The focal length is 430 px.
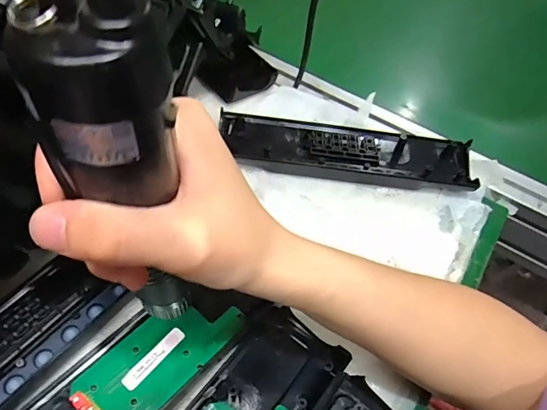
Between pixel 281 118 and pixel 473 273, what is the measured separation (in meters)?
0.235

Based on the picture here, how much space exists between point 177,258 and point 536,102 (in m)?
1.243

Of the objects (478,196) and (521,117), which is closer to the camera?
(478,196)

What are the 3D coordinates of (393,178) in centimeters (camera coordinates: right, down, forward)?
(11.4, -2.4, 41.2)

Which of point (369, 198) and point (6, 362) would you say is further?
point (369, 198)

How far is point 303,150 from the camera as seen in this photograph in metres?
0.424

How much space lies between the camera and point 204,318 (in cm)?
31.3

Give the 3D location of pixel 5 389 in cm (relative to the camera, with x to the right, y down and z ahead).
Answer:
(-17.3, 12.0, 27.6)

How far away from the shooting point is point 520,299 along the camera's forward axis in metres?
0.994

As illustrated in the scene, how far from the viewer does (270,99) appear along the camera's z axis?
46.4 centimetres

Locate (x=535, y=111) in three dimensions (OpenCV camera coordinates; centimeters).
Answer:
(68.9, -24.5, 114.7)

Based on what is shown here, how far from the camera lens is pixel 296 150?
0.424m

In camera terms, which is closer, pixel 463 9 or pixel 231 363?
pixel 231 363

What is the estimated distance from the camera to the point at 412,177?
41.4 cm

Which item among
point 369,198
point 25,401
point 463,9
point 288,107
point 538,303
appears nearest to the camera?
point 25,401

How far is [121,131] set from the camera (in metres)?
0.119

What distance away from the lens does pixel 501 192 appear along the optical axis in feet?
1.421

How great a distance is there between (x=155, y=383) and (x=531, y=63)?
1.150 metres

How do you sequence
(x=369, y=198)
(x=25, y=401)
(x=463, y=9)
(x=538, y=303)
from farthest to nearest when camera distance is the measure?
(x=463, y=9) → (x=538, y=303) → (x=369, y=198) → (x=25, y=401)

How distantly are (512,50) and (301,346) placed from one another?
1.076 metres

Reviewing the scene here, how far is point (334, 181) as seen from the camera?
0.410 meters

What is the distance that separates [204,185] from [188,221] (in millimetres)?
19

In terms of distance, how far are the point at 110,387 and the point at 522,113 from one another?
127.5cm
